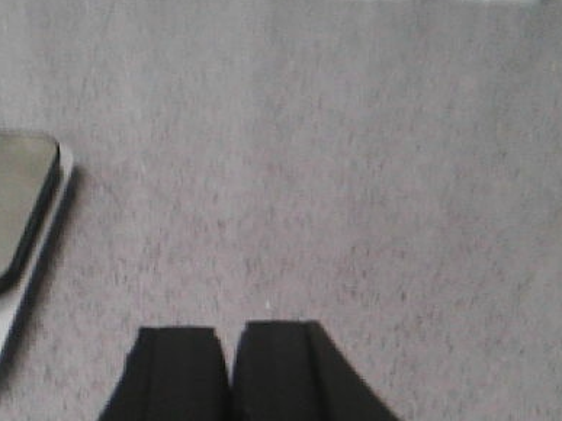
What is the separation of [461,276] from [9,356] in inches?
10.94

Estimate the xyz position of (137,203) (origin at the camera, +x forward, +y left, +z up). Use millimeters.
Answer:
(490, 100, 4)

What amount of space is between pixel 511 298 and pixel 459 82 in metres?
0.24

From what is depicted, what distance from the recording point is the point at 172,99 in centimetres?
58.6

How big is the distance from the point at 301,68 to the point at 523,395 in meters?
0.34

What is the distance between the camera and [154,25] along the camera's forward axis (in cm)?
68.0

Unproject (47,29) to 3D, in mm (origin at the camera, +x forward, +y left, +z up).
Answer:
(657, 221, 171)

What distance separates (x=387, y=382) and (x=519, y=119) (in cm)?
29.4

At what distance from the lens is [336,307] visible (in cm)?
43.9

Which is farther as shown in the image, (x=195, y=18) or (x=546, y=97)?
(x=195, y=18)

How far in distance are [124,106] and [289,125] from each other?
0.14 m

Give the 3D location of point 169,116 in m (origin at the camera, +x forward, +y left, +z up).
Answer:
(0.569, 0.090, 0.076)

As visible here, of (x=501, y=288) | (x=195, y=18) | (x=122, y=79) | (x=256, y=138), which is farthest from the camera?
(x=195, y=18)

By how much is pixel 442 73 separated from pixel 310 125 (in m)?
0.15

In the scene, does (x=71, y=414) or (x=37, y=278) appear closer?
(x=71, y=414)

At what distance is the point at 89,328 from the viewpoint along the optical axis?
1.340 ft

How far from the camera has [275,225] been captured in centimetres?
48.6

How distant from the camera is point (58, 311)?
1.361 feet

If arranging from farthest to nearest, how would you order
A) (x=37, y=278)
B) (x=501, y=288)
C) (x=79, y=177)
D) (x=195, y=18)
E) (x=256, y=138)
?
(x=195, y=18) → (x=256, y=138) → (x=79, y=177) → (x=501, y=288) → (x=37, y=278)

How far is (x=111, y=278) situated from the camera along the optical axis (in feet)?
1.44

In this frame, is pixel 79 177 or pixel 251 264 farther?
pixel 79 177

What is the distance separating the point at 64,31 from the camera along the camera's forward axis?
657 millimetres

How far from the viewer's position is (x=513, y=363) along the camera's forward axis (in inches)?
16.64
